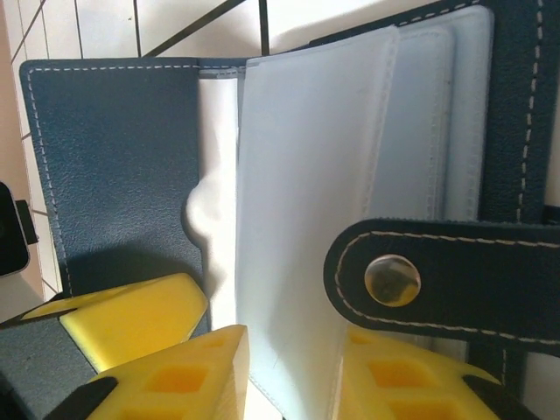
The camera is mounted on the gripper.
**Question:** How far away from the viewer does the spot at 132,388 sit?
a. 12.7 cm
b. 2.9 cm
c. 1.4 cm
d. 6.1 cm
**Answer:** d

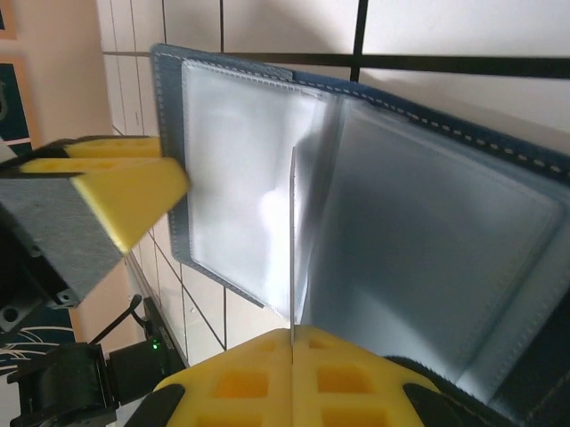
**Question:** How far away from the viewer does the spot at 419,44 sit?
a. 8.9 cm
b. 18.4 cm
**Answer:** a

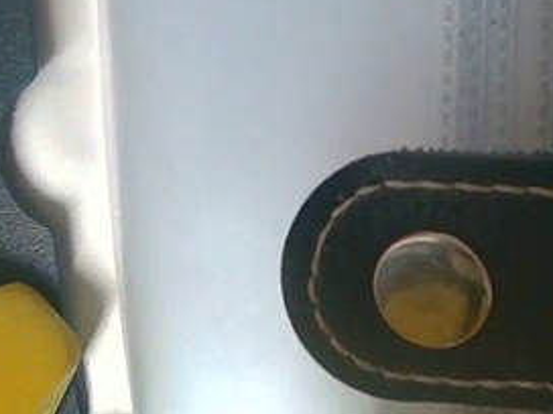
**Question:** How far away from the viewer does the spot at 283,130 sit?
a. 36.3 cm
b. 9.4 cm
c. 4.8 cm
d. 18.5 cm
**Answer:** b

